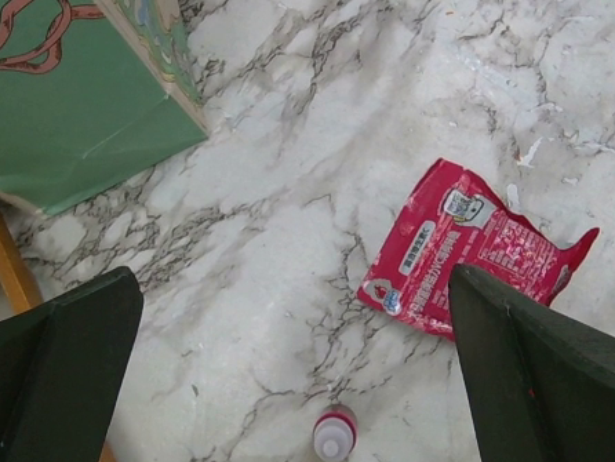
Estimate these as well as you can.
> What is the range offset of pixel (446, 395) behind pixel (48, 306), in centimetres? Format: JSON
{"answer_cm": 17}
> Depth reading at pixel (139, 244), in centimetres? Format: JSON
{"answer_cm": 31}
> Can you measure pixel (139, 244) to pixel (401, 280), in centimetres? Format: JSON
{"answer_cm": 15}
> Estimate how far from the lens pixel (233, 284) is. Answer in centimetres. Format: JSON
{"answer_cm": 30}
